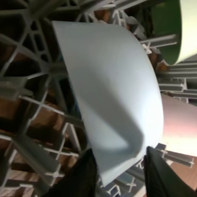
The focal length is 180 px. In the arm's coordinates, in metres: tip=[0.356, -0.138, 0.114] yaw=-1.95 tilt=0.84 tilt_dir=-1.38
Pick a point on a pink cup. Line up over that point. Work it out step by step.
Pink cup: pixel (187, 128)
Where the gripper would land: (116, 162)
Error right in the picture ≈ 0.140 m
Error up in the picture ≈ -0.003 m
Picture right, in the arm's axes = (cos(yaw), sin(yaw)) = (cos(-1.95), sin(-1.95)) = (-0.370, -0.929)
Picture up, in the arm's axes = (-sin(yaw), cos(yaw)) = (0.929, -0.370)
Move = error right * picture right + error up * picture up = 0.140 * (-0.370, -0.929) + (-0.003) * (0.929, -0.370) = (-0.055, -0.129) m
Goal = tip + move = (0.356, -0.138) + (-0.055, -0.129) = (0.301, -0.267) m
Length of the move = sqrt((-0.055)^2 + (-0.129)^2) = 0.140 m
Lined up before moving (within 0.02 m)? 0.140 >= 0.02, so no
